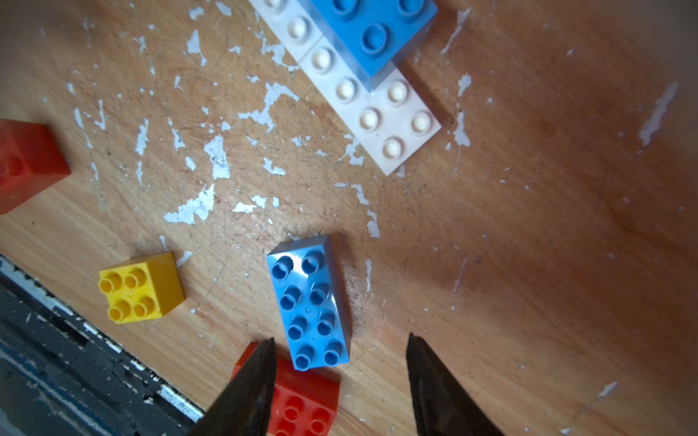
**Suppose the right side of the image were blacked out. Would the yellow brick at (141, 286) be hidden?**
no

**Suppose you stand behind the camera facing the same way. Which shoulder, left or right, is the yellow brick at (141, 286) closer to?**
left

